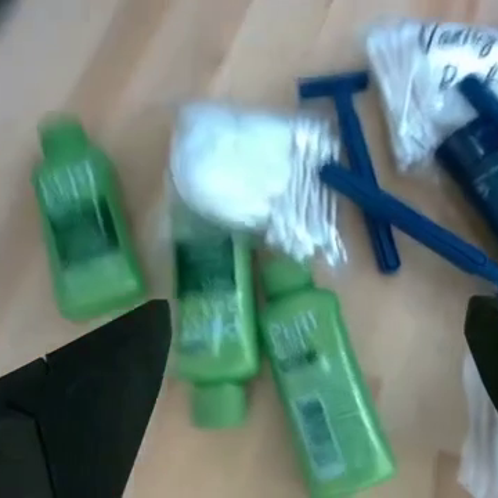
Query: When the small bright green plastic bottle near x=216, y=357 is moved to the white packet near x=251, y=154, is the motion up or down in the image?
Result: Up
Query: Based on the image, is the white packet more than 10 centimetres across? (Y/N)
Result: N
